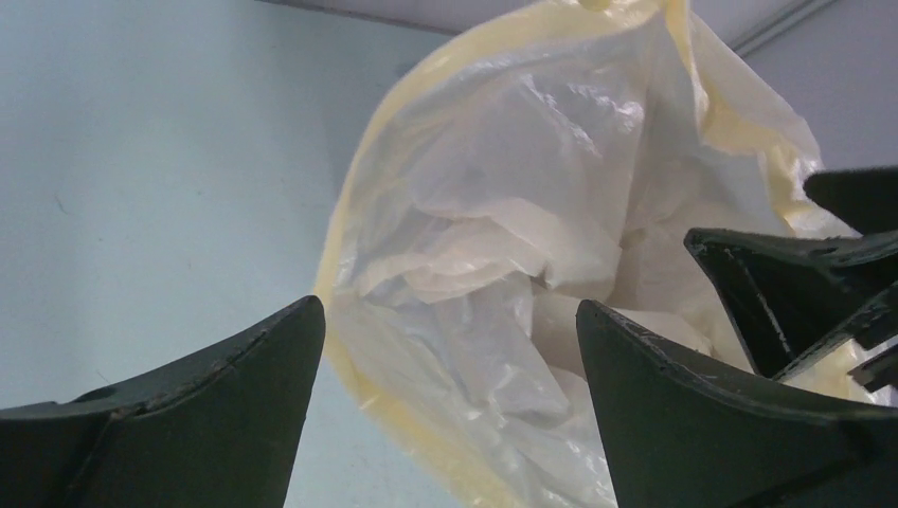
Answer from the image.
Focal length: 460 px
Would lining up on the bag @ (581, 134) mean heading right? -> Yes.
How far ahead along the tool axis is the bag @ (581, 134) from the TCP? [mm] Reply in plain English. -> The approach-axis offset between the TCP and the bag @ (581, 134) is 136 mm.
